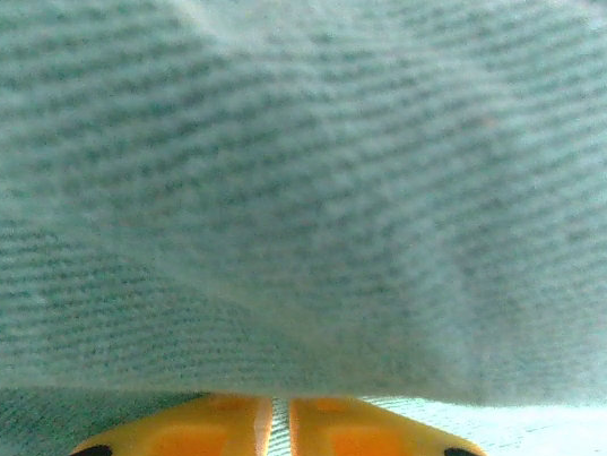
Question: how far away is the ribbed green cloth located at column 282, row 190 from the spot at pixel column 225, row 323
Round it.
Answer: Measured in 3D, the distance from the spot at pixel column 225, row 323 to the ribbed green cloth located at column 282, row 190 is 2 centimeters.

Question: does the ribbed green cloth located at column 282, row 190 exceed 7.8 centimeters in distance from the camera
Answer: Nope

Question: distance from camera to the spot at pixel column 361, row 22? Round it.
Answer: The z-distance from the camera to the spot at pixel column 361, row 22 is 5 centimeters.

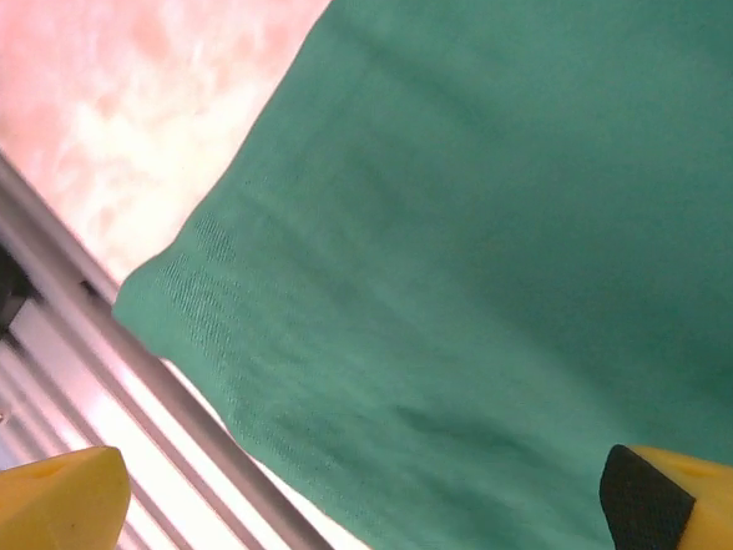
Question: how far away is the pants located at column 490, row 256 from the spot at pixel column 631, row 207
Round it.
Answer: Measured in 3D, the distance from the spot at pixel column 631, row 207 to the pants located at column 490, row 256 is 5 centimeters.

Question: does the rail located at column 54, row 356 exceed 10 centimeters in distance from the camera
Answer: Yep

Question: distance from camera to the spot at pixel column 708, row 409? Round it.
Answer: The z-distance from the camera to the spot at pixel column 708, row 409 is 16 centimeters.

